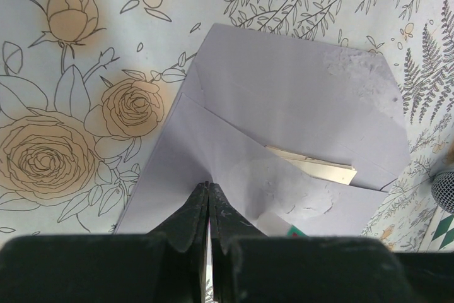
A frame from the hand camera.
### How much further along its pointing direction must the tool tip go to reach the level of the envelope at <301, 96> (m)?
around 0.043 m

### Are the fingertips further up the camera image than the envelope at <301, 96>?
no

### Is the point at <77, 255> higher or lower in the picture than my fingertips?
lower

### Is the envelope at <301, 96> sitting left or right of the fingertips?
right

